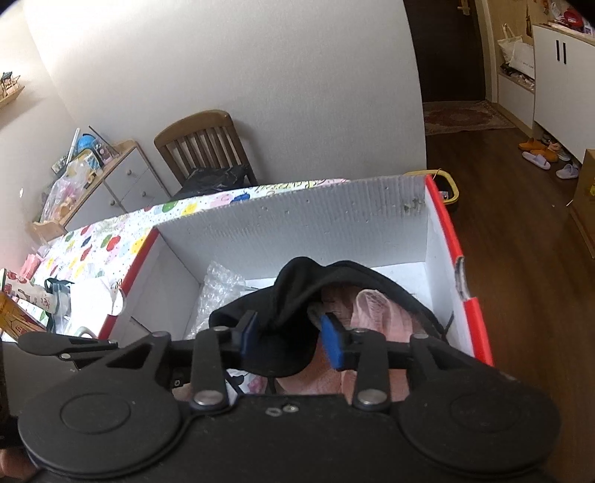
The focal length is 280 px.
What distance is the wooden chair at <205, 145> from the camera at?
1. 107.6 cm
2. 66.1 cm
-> 1
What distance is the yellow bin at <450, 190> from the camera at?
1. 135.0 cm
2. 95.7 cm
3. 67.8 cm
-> 2
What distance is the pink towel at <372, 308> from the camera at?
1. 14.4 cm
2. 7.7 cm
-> 1
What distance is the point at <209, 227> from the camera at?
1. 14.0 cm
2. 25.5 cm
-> 2
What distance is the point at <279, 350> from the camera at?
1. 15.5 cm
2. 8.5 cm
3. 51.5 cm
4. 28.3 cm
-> 1
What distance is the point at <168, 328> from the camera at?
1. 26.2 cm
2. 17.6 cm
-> 1
